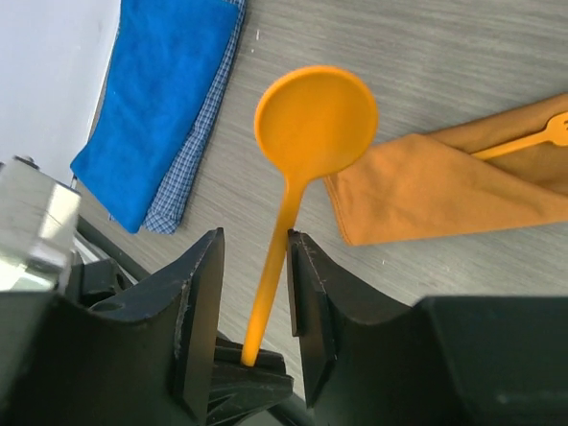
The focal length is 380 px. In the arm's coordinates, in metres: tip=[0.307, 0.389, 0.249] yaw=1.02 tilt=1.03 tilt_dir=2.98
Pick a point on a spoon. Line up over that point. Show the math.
Spoon: pixel (317, 114)
Where the gripper would land: (269, 238)
Offset right in the picture ≈ 0.027 m
Offset up in the picture ≈ 0.046 m
Picture right, in the arm's axes = (cos(yaw), sin(yaw)) = (cos(1.02), sin(1.02)) = (0.523, 0.852)
Picture up, in the arm's axes = (-sin(yaw), cos(yaw)) = (-0.852, 0.523)
Move = offset right × picture right + offset up × picture up = 0.027 × (0.523, 0.852) + 0.046 × (-0.852, 0.523) = (-0.025, 0.047) m
Goal = tip + move = (0.307, 0.389) + (-0.025, 0.047) = (0.282, 0.436) m
Distance to move = √((-0.025)² + 0.047²) = 0.053 m
Lined up before moving (within 0.02 m)? 0.053 ≥ 0.02, so no
